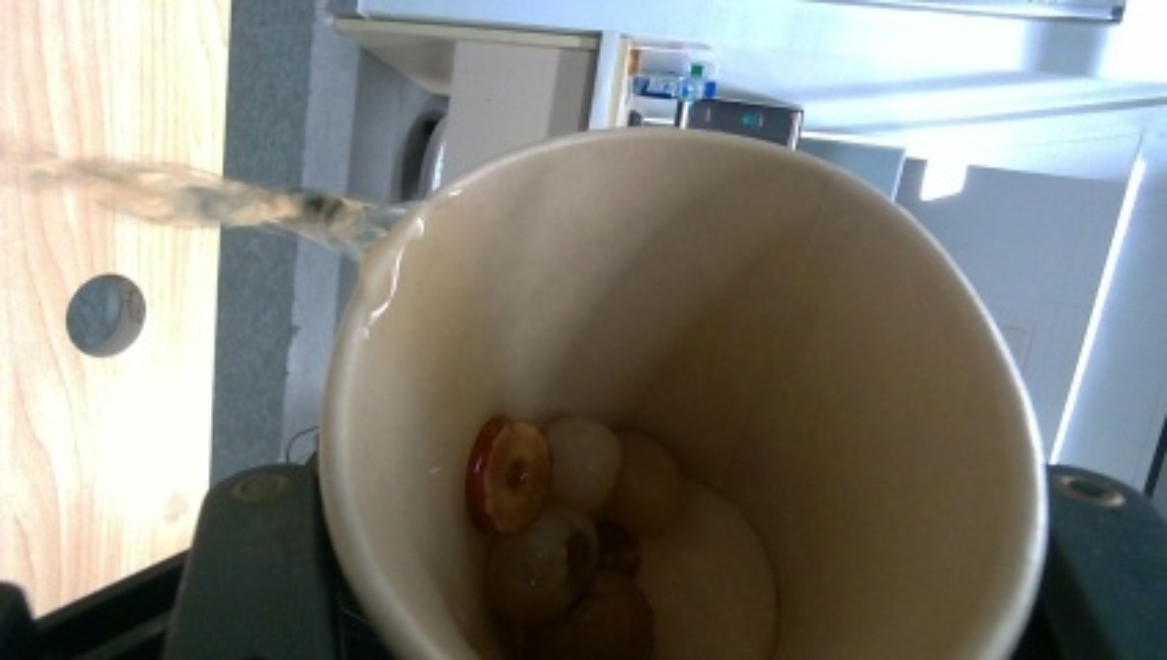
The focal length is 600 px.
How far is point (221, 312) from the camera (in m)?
1.265
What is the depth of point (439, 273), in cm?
8.5
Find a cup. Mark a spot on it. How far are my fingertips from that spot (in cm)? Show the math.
Where the fingertips would meet: pixel (629, 364), depth ≈ 11.2 cm
Cup: pixel (772, 342), depth ≈ 11.5 cm
Forward = object depth − fingertip depth = 11.5 − 11.2 = 0.3 cm
Right of the fingertips ≈ 2.8 cm
Down from the fingertips ≈ -0.4 cm
Distance = √(forward² + right² + down²) = √(0.3² + 2.8² + (-0.4)²) = 2.8 cm
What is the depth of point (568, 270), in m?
0.109
